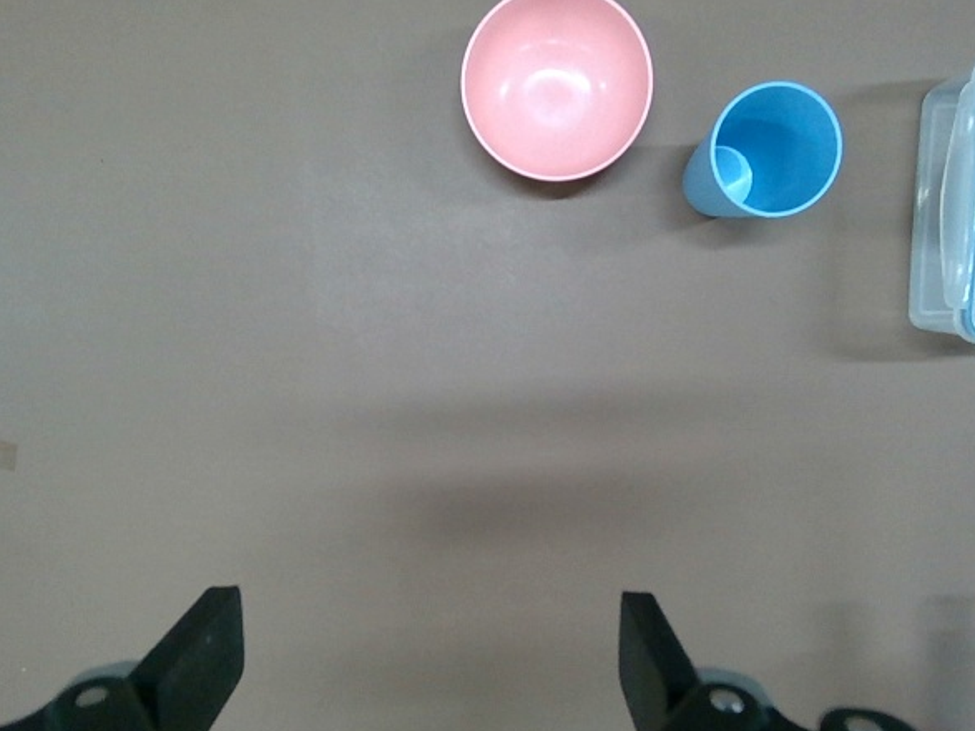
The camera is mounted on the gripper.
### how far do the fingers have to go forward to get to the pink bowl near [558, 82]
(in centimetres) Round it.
35 centimetres forward.

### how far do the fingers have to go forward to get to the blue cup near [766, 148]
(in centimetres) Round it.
33 centimetres forward.

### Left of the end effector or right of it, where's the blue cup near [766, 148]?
Right, as far as I can tell.

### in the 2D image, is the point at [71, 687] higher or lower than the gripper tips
The point at [71, 687] is lower in the 2D image.

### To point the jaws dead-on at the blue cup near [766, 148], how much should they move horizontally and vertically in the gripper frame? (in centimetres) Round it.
You'd move 23 centimetres right and 19 centimetres up.

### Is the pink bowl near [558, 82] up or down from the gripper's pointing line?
It's up in the gripper's frame.

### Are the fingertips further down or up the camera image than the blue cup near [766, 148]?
The fingertips are further down in the camera image.

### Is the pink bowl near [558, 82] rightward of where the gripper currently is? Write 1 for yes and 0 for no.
1

